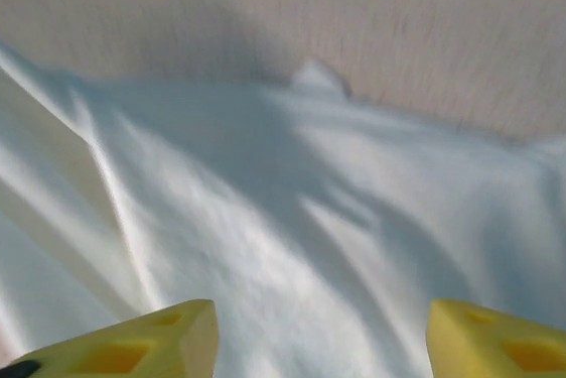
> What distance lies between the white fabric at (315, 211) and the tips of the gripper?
~12.1 centimetres.
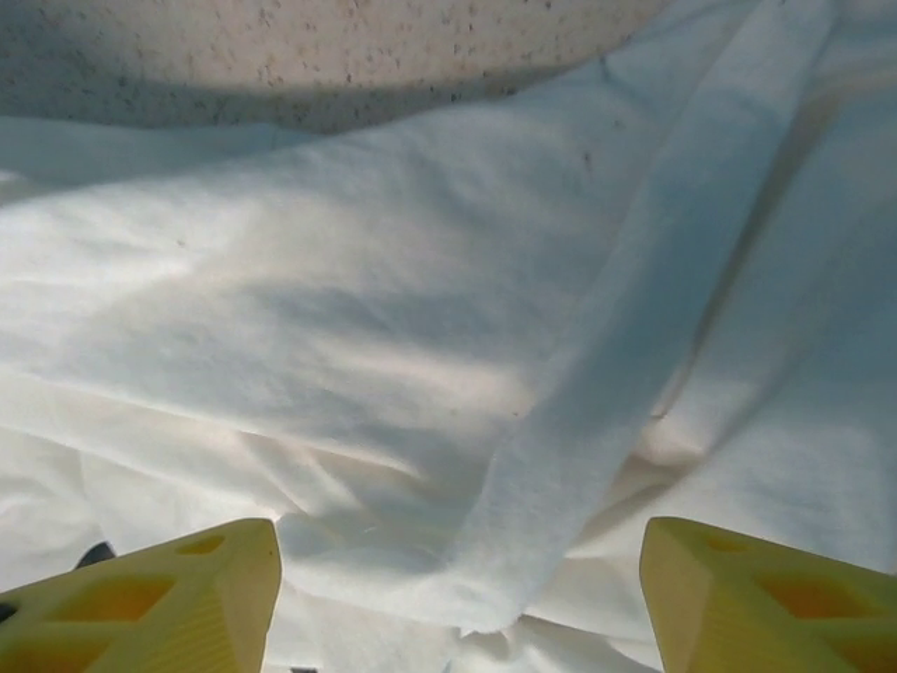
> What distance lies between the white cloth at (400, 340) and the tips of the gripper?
~7.9 centimetres.
